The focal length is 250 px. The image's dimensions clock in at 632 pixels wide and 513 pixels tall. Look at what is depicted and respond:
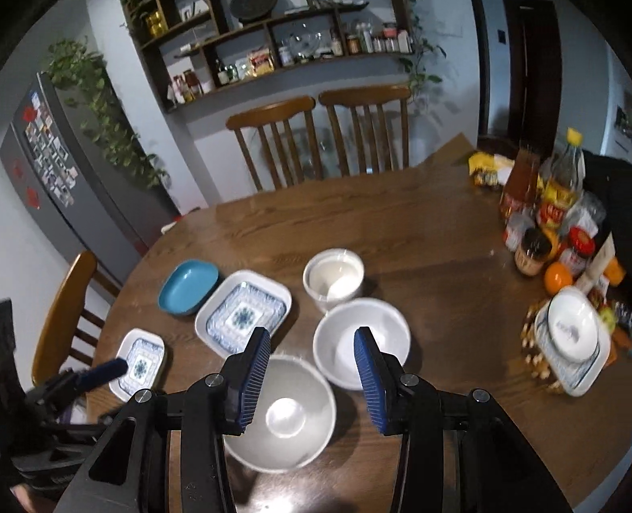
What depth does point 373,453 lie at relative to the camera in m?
0.216

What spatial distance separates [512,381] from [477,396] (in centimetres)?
28.7

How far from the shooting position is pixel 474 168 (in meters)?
0.492

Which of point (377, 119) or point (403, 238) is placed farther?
point (377, 119)

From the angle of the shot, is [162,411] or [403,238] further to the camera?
[403,238]

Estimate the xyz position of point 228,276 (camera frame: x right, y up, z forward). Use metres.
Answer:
(-0.172, -0.039, 0.464)

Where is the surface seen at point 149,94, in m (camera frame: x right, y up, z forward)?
(-0.851, 0.858, 0.857)

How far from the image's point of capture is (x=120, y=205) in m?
0.974

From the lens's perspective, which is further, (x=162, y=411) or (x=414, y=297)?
(x=414, y=297)

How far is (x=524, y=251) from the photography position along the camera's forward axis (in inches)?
11.78

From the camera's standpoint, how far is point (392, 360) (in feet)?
0.289

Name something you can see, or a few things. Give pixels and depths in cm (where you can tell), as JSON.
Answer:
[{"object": "grey bowl", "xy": [281, 416], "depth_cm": 27.0}, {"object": "plate", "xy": [573, 328]}, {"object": "wide white bowl", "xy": [339, 348], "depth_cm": 31.9}]

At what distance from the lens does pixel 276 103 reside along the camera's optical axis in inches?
39.11

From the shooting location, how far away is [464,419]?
59 mm

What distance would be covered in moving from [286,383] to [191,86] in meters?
1.398

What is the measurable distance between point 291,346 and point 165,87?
1435 millimetres

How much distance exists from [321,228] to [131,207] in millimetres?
1177

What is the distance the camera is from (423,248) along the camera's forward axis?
410 mm
